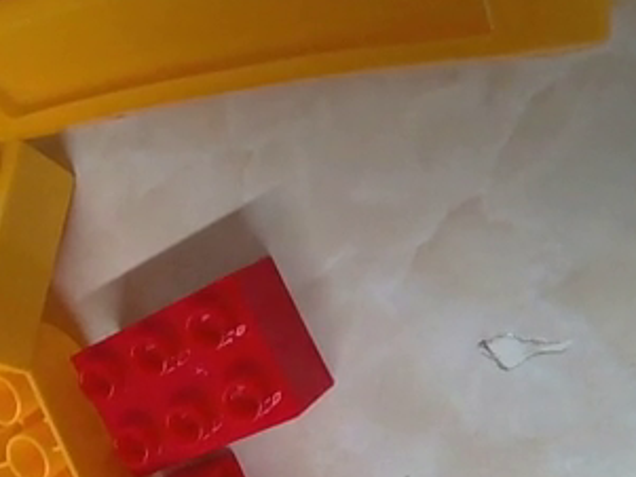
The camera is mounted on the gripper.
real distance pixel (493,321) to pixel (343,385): 1.5 in
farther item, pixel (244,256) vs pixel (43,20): pixel (244,256)
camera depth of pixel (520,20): 4.7 in
